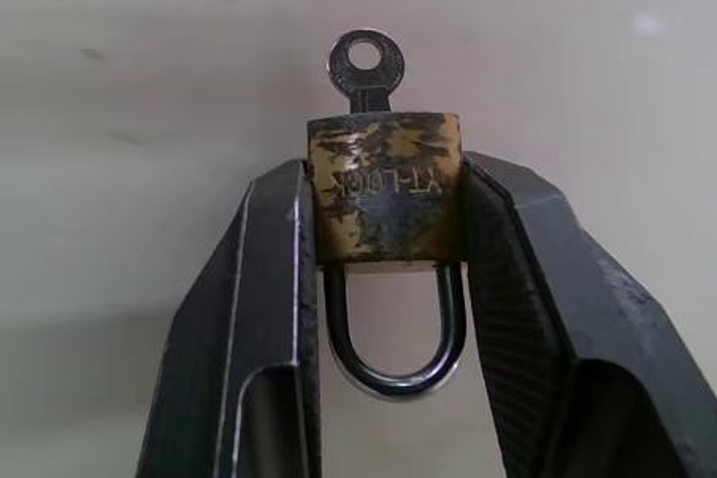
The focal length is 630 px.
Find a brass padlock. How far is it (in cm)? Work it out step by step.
Pixel: (384, 165)
Endpoints: (379, 32), (398, 399)
Apparent span = √((398 - 379)² + (399 - 32)²) = 367 px
Physical span ≈ 5.5 cm
Depth = focal length × physical span / apparent span = 630 × 5.5 / 367 = 9.4 cm
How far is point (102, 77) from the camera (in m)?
0.108
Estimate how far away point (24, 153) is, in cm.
10.1
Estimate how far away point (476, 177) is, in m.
0.087
